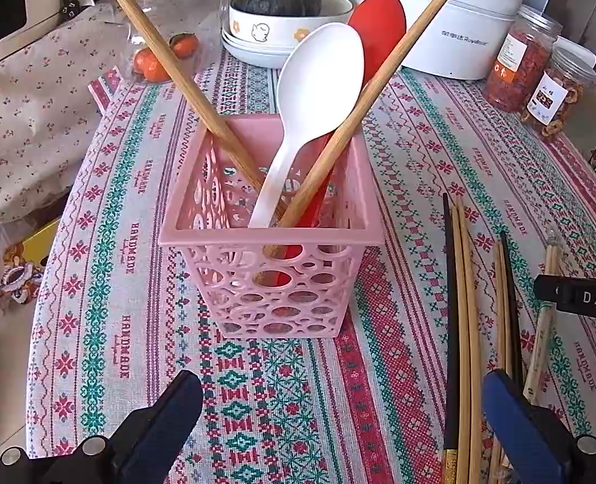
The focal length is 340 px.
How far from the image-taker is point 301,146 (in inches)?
5.81

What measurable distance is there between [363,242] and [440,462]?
0.448 ft

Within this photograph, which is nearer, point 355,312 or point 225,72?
point 355,312

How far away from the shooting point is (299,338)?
0.193m

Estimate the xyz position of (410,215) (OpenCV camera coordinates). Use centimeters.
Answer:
(8.5, -2.1, 25.1)

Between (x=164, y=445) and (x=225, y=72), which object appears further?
(x=225, y=72)

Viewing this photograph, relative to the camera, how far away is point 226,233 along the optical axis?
11.2 centimetres

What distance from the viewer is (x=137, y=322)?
19.6 cm

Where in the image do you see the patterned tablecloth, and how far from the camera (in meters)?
[300, 472], 0.148 meters

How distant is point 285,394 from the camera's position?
0.173m

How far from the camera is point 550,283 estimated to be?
186mm

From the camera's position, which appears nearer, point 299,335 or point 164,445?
point 164,445

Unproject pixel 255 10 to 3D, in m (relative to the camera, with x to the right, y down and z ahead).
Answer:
(-0.056, -0.259, 0.318)

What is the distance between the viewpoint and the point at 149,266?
0.219 meters

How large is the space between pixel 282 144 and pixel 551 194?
295 millimetres

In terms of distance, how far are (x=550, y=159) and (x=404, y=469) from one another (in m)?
0.371

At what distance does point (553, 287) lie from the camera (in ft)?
0.593

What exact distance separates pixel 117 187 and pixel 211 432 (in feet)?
0.677
